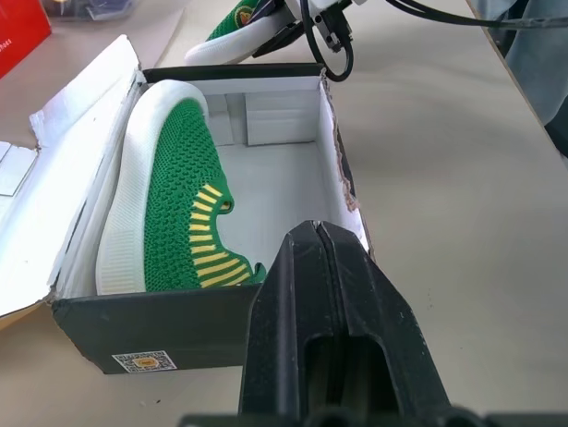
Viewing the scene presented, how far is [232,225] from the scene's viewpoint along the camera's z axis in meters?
0.236

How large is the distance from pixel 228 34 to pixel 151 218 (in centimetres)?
17.6

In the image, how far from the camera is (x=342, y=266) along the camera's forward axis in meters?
0.071

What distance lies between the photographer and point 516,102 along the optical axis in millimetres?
324

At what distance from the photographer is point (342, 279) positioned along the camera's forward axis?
6.8cm

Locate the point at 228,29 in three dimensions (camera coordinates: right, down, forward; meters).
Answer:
(-0.045, -0.149, 0.294)

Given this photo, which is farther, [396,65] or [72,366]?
[396,65]

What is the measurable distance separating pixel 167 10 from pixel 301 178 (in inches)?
14.31

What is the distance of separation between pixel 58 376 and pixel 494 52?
1.526 ft

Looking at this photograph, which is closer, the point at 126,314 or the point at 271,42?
the point at 126,314

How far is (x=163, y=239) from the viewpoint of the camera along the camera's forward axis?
17.5cm

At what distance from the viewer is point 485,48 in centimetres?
38.4

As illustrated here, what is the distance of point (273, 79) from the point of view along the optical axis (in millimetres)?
241

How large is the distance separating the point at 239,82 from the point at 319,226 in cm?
18.0

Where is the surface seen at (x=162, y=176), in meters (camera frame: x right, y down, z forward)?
(-0.063, -0.019, 0.188)

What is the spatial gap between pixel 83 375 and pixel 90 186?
95 mm

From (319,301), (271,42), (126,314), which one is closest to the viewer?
(319,301)

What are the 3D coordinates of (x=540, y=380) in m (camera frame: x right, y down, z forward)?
(0.127, 0.082, 0.176)

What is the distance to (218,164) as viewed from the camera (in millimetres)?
201

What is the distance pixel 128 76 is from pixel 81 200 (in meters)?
0.103

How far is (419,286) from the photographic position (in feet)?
0.677

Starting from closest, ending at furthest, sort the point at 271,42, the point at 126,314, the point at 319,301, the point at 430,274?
the point at 319,301 → the point at 126,314 → the point at 430,274 → the point at 271,42
